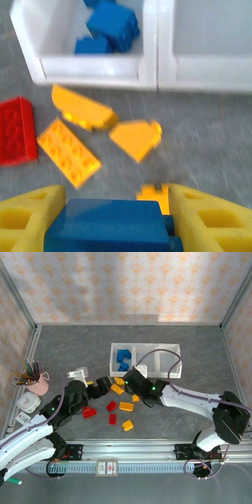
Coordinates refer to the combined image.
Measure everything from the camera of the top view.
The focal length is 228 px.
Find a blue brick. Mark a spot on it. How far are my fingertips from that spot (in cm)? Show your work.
Where the fingertips would meet: at (116, 195), depth ≈ 9.3 cm
Blue brick: at (113, 223), depth ≈ 7.2 cm
Forward = object depth - fingertip depth = 7.2 - 9.3 = -2.1 cm
Right of the fingertips ≈ -0.1 cm
Down from the fingertips ≈ 0.1 cm
Total distance = √(forward² + right² + down²) = √((-2.1)² + (-0.1)² + 0.1²) = 2.1 cm
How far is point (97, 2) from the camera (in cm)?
24.9
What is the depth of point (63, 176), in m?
0.221
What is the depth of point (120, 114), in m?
0.224
